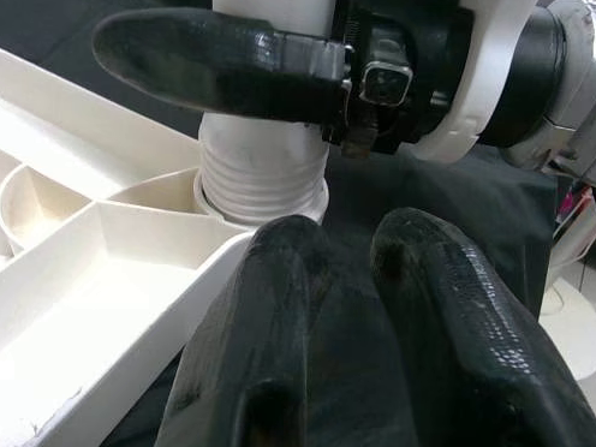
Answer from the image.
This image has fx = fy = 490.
Question: Could you estimate how far the surface at column 194, row 189 is from the camera?
a. 87 mm
b. 188 mm
Answer: b.

Question: Please determine how far apart the surface at column 493, row 52 and the surface at column 15, row 143 are.
a. 97 mm
b. 203 mm
Answer: b.

Question: How far away does the surface at column 453, row 282 sit from the point where this was shot?
a. 68 mm
b. 146 mm
Answer: a.

Question: Is the surface at column 246, row 262 further away from the camera than the surface at column 493, row 52?
a. No
b. Yes
Answer: a.

Question: Estimate how far from the lens the surface at column 23, row 194 is.
a. 196 mm
b. 420 mm
Answer: a.

Question: Which is further into the scene, the surface at column 15, row 143 or the surface at column 202, row 105?
a. the surface at column 15, row 143
b. the surface at column 202, row 105
Answer: a.

